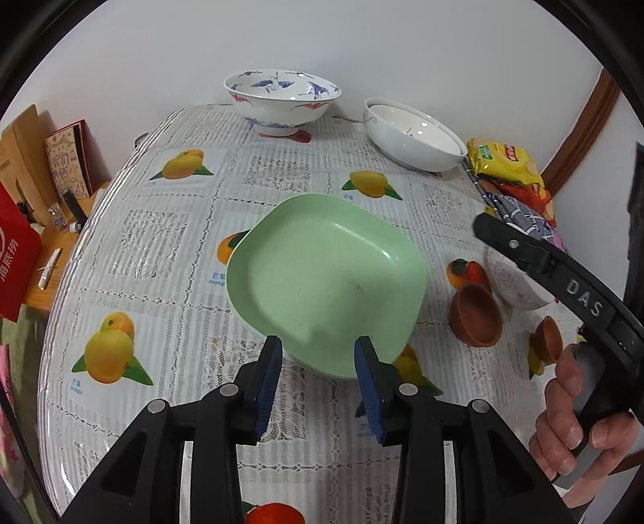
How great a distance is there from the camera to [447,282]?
254 mm

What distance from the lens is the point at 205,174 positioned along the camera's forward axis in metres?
0.260

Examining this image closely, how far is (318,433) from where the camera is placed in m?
0.157

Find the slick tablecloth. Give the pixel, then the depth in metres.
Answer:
(169,250), 0.204 metres

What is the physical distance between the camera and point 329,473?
142 millimetres

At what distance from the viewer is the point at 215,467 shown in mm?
46

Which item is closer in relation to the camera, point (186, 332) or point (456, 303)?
point (186, 332)

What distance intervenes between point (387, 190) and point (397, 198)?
17mm

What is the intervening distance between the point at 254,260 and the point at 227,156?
0.607 ft

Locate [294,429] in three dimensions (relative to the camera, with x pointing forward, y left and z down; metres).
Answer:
(0.155, 0.017, 0.107)

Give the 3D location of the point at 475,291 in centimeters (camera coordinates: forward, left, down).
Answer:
(22.7, -17.0, 1.1)

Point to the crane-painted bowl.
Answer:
[281,98]

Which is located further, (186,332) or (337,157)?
(337,157)

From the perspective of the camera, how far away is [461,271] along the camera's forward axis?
0.881ft

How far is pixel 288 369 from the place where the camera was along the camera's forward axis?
0.179m

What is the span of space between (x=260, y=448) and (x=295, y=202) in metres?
0.201

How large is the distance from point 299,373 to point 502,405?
22.7 centimetres

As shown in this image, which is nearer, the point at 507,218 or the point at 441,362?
the point at 441,362

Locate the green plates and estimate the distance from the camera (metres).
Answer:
(326, 278), 0.208 metres

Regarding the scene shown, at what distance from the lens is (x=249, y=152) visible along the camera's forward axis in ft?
0.972
